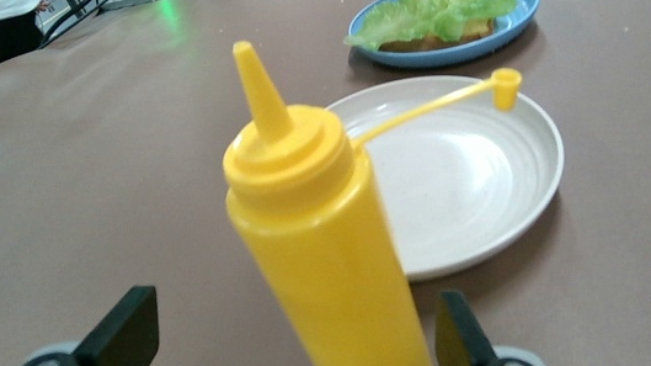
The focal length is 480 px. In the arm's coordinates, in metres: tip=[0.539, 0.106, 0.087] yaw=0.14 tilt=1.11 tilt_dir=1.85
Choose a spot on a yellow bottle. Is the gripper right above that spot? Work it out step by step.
Yellow bottle: at (303, 205)
Going straight down, the gripper lands at: (301, 300)
Gap right in the picture: about 0.017 m
Gap up in the picture: about -0.007 m (measured in the arm's xy plane; from this camera angle, the point appears above the landing spot)
Picture right, in the arm's axes = (cos(yaw), sin(yaw)) = (cos(0.14), sin(0.14)) = (0.990, 0.140)
Picture up, in the arm's axes = (-sin(yaw), cos(yaw)) = (-0.140, 0.990)
Move = gap right * picture right + gap up * picture up = 0.017 * (0.990, 0.140) + (-0.007) * (-0.140, 0.990) = (0.018, -0.005) m
New position = tip + move = (0.539, 0.106) + (0.018, -0.005) = (0.557, 0.101) m
Length of the move = sqrt(0.018^2 + (-0.005)^2) = 0.019 m
Lined up (within 0.02 m)? 0.019 < 0.02, so yes
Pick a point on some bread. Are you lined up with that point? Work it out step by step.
Bread: at (479, 28)
Going straight down, the gripper lands at: (301, 300)
Gap right in the picture: about 0.140 m
Gap up in the picture: about 0.325 m
Picture right, in the arm's axes = (cos(yaw), sin(yaw)) = (cos(0.14), sin(0.14)) = (0.990, 0.140)
Picture up, in the arm's axes = (-sin(yaw), cos(yaw)) = (-0.140, 0.990)
Move = gap right * picture right + gap up * picture up = 0.140 * (0.990, 0.140) + 0.325 * (-0.140, 0.990) = (0.093, 0.341) m
New position = tip + move = (0.539, 0.106) + (0.093, 0.341) = (0.632, 0.447) m
Length of the move = sqrt(0.093^2 + 0.341^2) = 0.353 m
Lined up (within 0.02 m)? 0.353 >= 0.02, so no
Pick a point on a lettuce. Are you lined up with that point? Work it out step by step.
Lettuce: at (416, 16)
Going straight down, the gripper lands at: (301, 300)
Gap right in the picture: about 0.086 m
Gap up in the picture: about 0.351 m
Picture right, in the arm's axes = (cos(yaw), sin(yaw)) = (cos(0.14), sin(0.14)) = (0.990, 0.140)
Picture up, in the arm's axes = (-sin(yaw), cos(yaw)) = (-0.140, 0.990)
Move = gap right * picture right + gap up * picture up = 0.086 * (0.990, 0.140) + 0.351 * (-0.140, 0.990) = (0.036, 0.360) m
New position = tip + move = (0.539, 0.106) + (0.036, 0.360) = (0.575, 0.466) m
Length of the move = sqrt(0.036^2 + 0.360^2) = 0.362 m
Lined up (within 0.02 m)? 0.362 >= 0.02, so no
